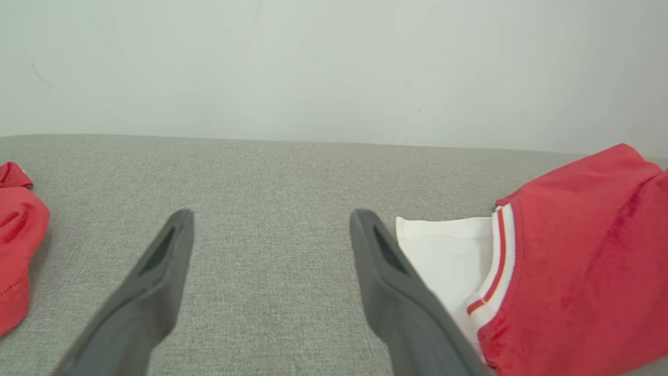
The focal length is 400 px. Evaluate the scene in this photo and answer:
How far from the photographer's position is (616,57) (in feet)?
2.230

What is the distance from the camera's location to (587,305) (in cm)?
23.1

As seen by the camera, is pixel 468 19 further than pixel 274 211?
Yes

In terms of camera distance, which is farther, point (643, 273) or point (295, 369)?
point (643, 273)

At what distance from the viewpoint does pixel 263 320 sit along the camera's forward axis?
216mm

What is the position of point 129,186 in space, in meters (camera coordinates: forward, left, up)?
(0.305, 0.169, 0.001)

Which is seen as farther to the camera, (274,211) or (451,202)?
(451,202)

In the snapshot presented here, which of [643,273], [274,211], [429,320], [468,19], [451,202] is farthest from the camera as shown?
[468,19]

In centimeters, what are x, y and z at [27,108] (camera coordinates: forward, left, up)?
(50.5, 44.3, 11.7)

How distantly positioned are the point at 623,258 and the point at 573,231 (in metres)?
0.030

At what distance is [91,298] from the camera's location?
20.6cm

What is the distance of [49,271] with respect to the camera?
0.216m

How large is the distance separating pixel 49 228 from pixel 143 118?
343 mm

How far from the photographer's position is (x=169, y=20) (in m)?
0.499

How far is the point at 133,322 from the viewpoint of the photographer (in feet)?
0.224

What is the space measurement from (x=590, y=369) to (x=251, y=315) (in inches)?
6.87

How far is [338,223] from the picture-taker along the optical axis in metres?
0.302

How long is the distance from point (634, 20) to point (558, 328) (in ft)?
2.100

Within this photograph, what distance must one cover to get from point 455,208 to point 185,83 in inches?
15.87

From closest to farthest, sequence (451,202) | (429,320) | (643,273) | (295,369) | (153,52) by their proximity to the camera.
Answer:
(429,320)
(295,369)
(643,273)
(451,202)
(153,52)

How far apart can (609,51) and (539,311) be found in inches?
24.02

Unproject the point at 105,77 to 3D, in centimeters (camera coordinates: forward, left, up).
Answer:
(51.2, 32.1, 15.7)

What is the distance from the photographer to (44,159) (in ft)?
1.086
